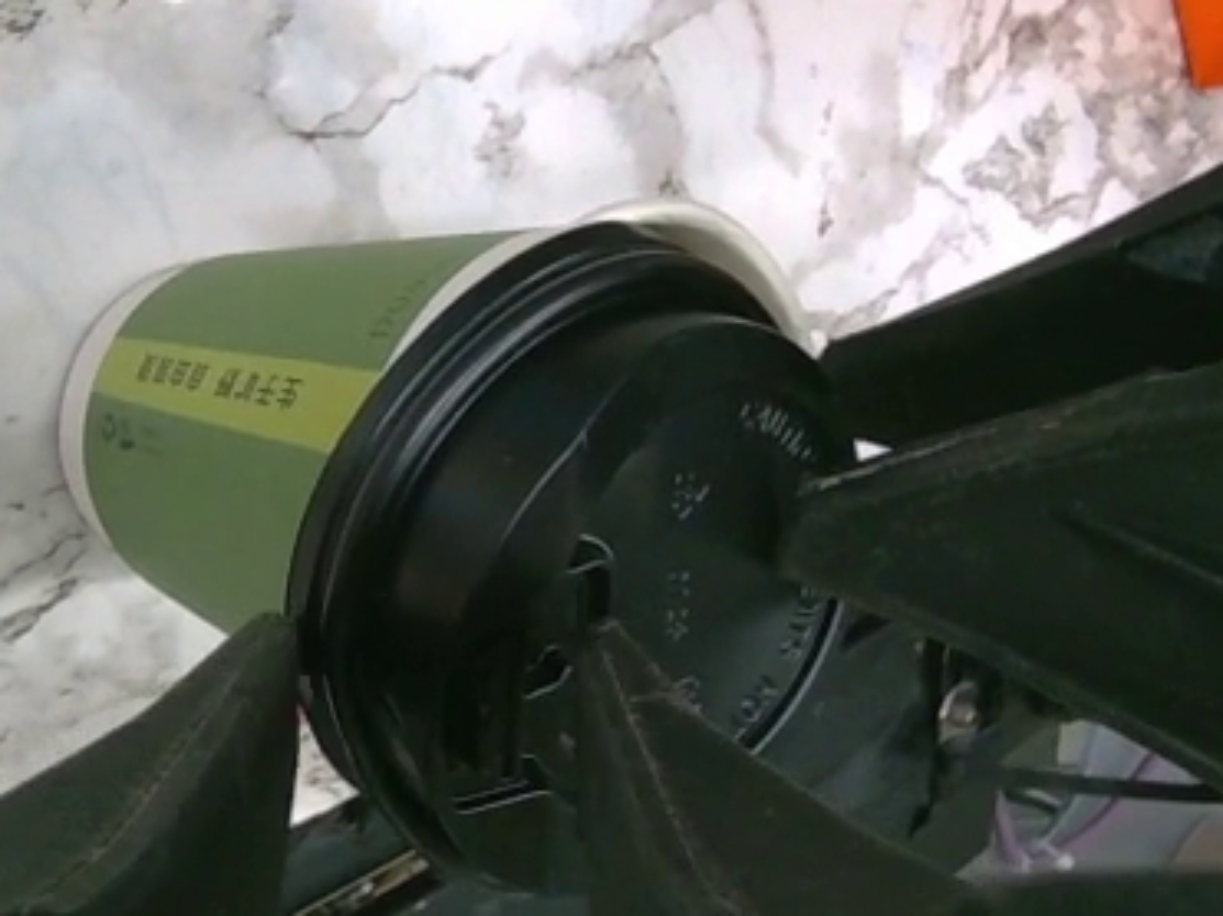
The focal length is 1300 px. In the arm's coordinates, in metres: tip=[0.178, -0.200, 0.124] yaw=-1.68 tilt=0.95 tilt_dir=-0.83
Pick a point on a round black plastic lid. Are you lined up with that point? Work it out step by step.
Round black plastic lid: pixel (664, 515)
Where the gripper would land if lowered straight down: (434, 643)
Error right in the image: about 0.027 m
Error up in the image: about 0.012 m
Image right, in the arm's axes = (cos(yaw), sin(yaw)) = (cos(-1.68), sin(-1.68)) = (-0.109, -0.994)
Image up, in the arm's axes = (-sin(yaw), cos(yaw)) = (0.994, -0.109)
Move = error right * image right + error up * image up = 0.027 * (-0.109, -0.994) + 0.012 * (0.994, -0.109) = (0.009, -0.028) m
Target = tip + move = (0.178, -0.200) + (0.009, -0.028) = (0.187, -0.228) m
Distance to move = sqrt(0.009^2 + (-0.028)^2) = 0.029 m
Lined up (within 0.02 m)? 0.029 >= 0.02, so no
